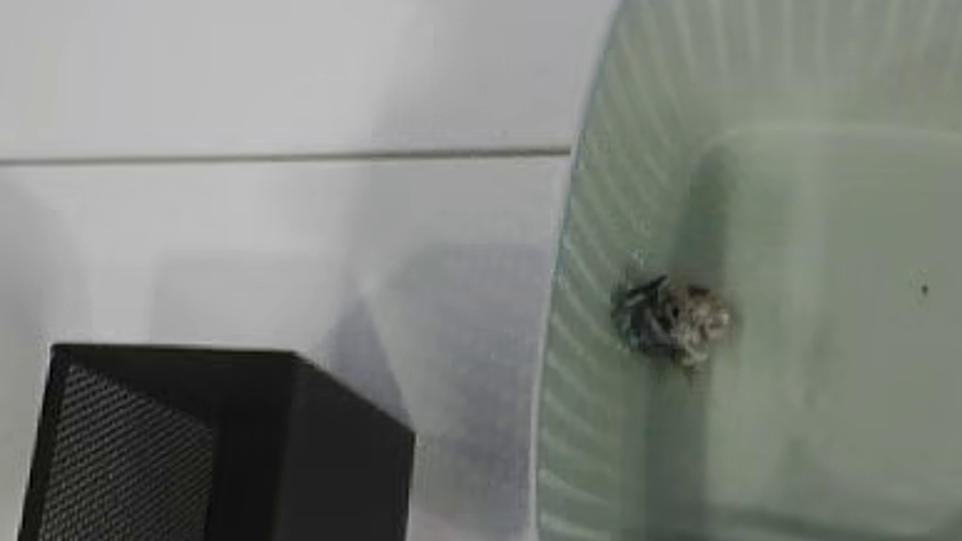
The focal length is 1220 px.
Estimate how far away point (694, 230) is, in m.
0.412
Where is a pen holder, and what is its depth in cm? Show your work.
Position in the image: (200, 477)
Edge pixels: (34, 464), (406, 500)
Size in pixels = √((406 - 34)² + (500 - 464)²) = 374 px
Actual size ≈ 11.7 cm
Depth = focal length × actual size / size in pixels = 1220 × 11.7 / 374 = 38.2 cm
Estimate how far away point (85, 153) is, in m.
0.474
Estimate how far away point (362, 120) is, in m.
0.453
